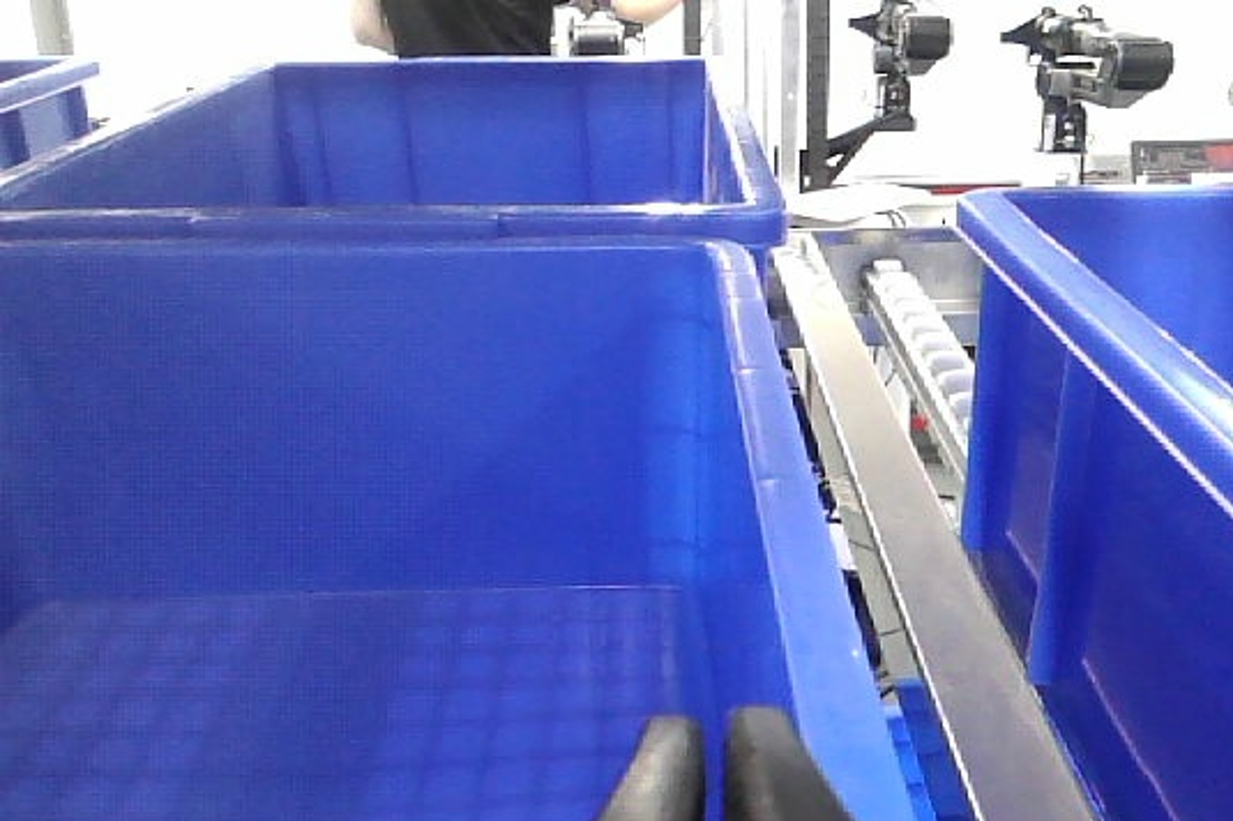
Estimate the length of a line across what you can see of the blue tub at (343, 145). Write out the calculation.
Actual size ≈ 33.3 cm
Edge pixels: (96, 139), (764, 157)
Size in pixels = √((764 - 96)² + (157 - 139)²) = 668 px
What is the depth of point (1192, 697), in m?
0.328
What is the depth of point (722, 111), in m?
0.658
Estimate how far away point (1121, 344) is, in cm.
32.8
